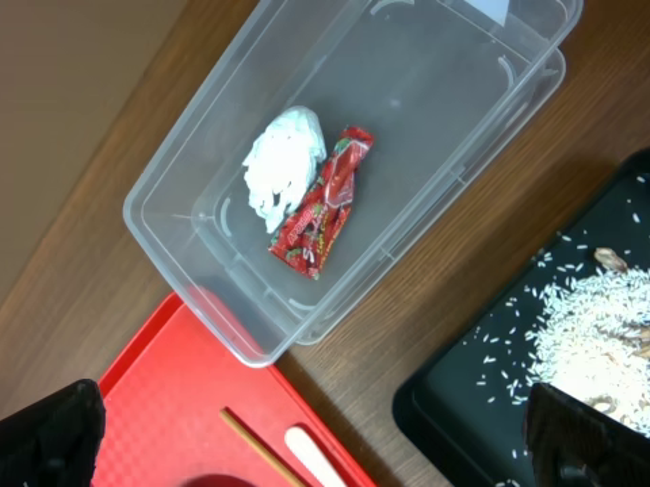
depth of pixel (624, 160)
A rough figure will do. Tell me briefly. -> About 32 centimetres.
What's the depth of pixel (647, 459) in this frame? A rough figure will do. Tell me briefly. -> It's 6 centimetres away.
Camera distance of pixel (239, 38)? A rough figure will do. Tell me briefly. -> About 33 centimetres from the camera.
